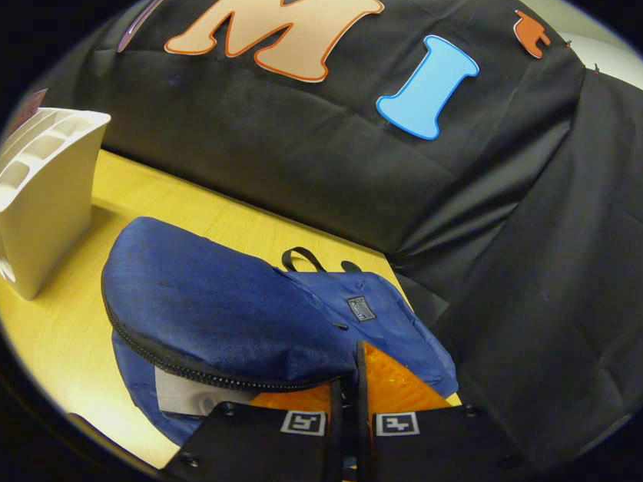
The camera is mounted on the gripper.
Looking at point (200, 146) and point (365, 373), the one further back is point (200, 146).
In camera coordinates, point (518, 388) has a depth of 44.3 cm.
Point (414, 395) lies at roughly 8.3 cm from the camera.
